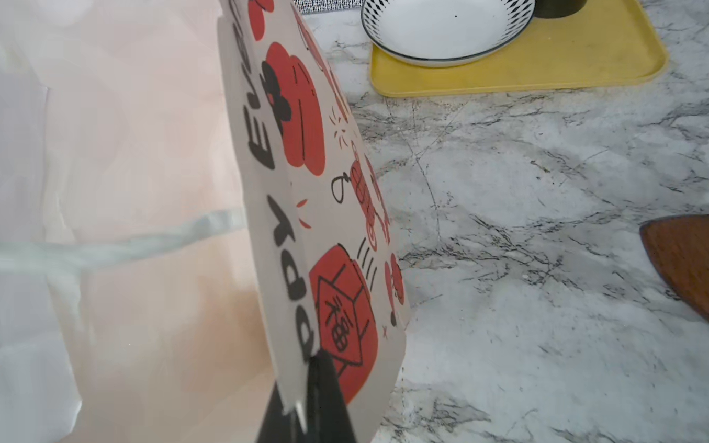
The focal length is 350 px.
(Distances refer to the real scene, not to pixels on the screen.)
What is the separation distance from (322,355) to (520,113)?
0.407m

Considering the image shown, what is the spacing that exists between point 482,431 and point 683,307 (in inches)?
7.17

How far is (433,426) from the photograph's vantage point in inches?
11.79

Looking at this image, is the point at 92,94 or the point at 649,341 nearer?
the point at 92,94

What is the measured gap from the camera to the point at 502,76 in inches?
17.43

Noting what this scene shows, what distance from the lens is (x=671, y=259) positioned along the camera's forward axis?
33.2cm

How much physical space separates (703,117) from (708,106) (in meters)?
0.016

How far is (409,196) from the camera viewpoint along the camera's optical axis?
388mm

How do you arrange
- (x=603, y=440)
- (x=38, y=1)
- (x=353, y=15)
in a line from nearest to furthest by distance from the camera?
1. (x=38, y=1)
2. (x=603, y=440)
3. (x=353, y=15)

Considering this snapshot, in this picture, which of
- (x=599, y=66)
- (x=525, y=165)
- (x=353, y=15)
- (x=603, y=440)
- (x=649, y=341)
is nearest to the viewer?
(x=603, y=440)

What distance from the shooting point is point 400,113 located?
440 mm

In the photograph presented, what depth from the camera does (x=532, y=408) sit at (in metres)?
0.301

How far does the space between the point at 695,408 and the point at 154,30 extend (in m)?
0.406

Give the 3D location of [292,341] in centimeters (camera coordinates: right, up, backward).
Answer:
(-1.5, -2.6, -8.4)

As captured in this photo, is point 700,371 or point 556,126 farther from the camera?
point 556,126

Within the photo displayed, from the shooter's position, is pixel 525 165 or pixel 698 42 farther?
pixel 698 42

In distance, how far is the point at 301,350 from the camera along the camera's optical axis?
0.282ft

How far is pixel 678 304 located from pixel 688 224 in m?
0.068

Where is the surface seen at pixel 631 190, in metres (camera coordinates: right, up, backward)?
(0.254, 0.030, -0.370)

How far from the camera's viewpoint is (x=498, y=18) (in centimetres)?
46.9

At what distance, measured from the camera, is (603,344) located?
0.316m

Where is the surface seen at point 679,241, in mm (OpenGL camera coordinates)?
(264, -12, -338)

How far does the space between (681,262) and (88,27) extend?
1.428 feet
